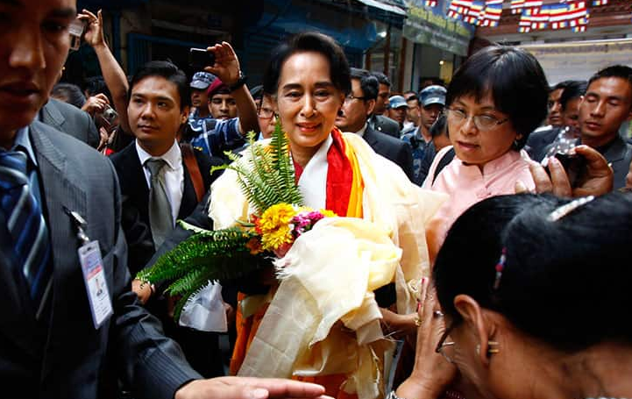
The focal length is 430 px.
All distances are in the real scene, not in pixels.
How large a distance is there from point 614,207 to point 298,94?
4.05 ft

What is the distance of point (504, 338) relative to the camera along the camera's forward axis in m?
0.96

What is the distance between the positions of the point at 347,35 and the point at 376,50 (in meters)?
3.09

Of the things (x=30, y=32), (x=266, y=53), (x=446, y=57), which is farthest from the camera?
(x=446, y=57)

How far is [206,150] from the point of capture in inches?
134

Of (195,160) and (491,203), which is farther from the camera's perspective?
(195,160)

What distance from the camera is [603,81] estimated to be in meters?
3.17

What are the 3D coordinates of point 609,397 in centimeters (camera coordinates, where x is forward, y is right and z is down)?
(84, 53, 36)

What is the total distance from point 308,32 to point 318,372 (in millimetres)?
1350

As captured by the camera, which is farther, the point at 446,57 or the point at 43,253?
the point at 446,57

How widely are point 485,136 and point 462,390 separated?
0.94 metres

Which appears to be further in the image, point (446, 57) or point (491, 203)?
point (446, 57)

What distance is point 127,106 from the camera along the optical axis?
2.74 meters

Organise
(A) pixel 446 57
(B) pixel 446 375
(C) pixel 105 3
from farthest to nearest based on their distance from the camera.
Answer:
(A) pixel 446 57 → (C) pixel 105 3 → (B) pixel 446 375

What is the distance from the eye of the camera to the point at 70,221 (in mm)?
1028

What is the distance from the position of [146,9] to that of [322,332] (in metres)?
6.54

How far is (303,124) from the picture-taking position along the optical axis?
177cm

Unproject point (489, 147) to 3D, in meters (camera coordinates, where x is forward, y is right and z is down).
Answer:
(1.74, 0.68, -0.21)

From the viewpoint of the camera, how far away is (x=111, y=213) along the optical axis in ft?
3.90

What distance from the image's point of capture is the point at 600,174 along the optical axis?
5.73 ft

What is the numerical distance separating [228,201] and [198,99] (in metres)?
3.20

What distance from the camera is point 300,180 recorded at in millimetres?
1786

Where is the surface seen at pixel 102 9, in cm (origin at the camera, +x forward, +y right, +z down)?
(565, -293, -261)
